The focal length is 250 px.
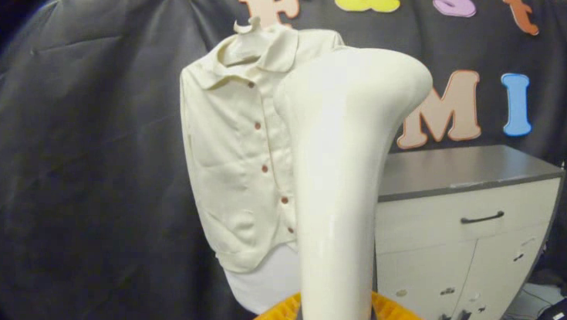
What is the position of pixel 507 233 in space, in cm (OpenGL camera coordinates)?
(50.5, -17.7, -38.4)

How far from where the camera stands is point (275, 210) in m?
0.530

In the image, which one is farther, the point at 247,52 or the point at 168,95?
the point at 168,95

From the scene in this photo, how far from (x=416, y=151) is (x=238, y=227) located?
1.858 ft

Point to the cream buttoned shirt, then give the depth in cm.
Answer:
(234,145), 53.6 cm

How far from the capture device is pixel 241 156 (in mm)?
535

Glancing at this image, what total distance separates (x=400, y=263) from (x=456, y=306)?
0.963ft

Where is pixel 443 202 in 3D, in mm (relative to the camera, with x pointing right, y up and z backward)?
(305, -87, -408)

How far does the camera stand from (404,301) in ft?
1.610

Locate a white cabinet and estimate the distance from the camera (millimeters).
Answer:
(470,246), 415 millimeters

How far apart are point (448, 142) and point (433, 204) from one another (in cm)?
38.8

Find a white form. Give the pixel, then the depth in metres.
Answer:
(261, 285), 0.557 metres

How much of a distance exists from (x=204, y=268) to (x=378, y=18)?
1.010 m

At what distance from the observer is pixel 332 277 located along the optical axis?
0.291 ft

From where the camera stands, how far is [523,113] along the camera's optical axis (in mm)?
554

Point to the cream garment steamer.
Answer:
(339, 199)

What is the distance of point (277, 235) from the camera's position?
0.535 metres

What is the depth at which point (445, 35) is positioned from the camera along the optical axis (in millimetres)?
543

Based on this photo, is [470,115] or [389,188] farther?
[470,115]

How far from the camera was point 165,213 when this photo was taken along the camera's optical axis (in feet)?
2.238

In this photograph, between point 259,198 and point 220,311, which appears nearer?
point 259,198
